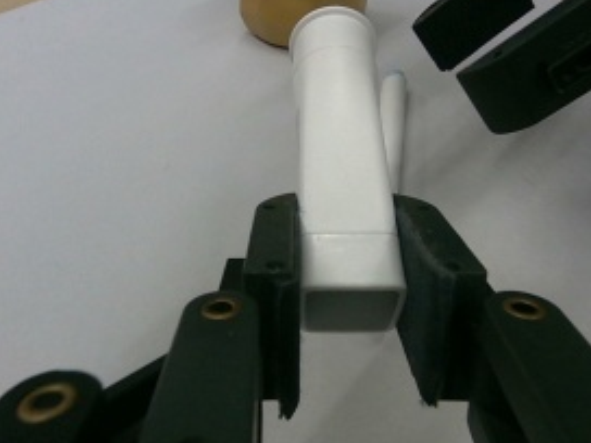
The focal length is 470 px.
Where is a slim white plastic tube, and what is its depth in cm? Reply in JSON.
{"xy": [353, 285], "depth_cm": 7.9}
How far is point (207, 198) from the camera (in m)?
0.206
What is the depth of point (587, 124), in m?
0.235
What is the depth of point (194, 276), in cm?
17.7
